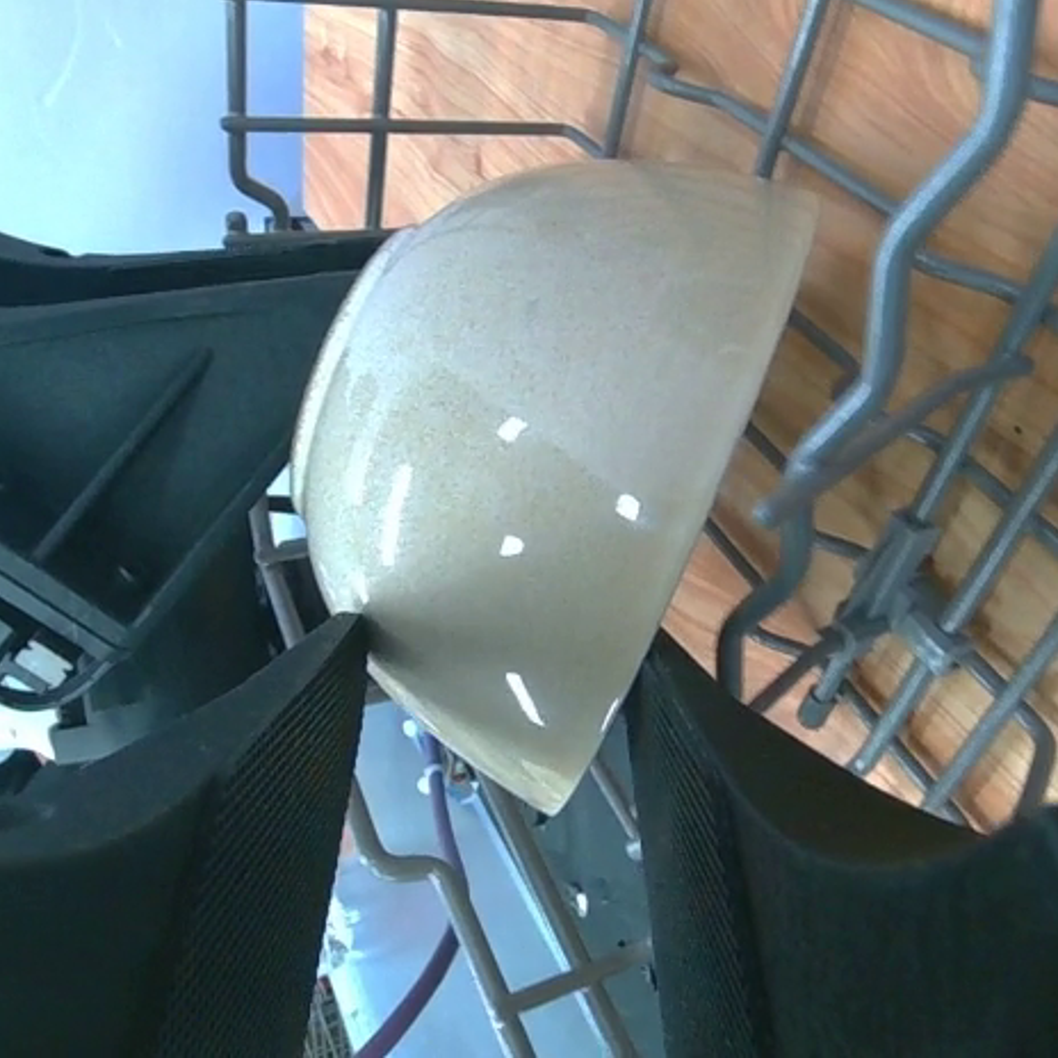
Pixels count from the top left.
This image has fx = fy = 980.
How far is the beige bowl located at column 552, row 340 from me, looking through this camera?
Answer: Looking through the camera, the beige bowl located at column 552, row 340 is about 12.7 cm away.
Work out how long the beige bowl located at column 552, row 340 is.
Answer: Physically, the beige bowl located at column 552, row 340 is about 8.7 cm in length.
